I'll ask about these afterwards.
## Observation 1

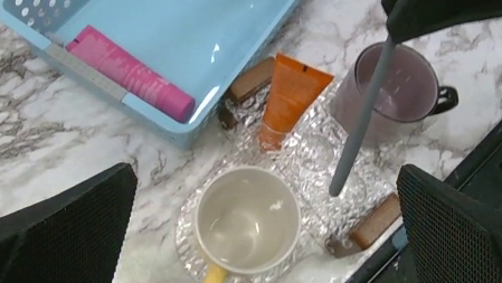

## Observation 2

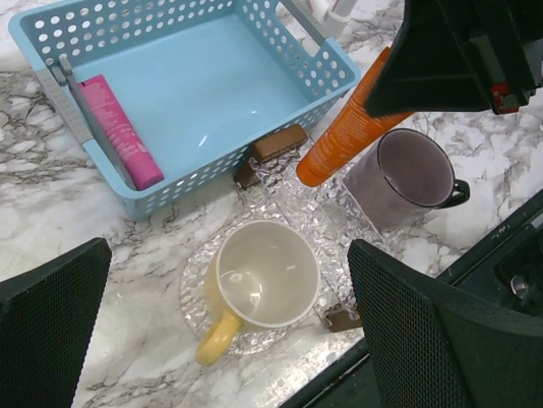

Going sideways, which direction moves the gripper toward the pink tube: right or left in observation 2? left
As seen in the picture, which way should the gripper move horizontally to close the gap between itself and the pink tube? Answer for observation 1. left
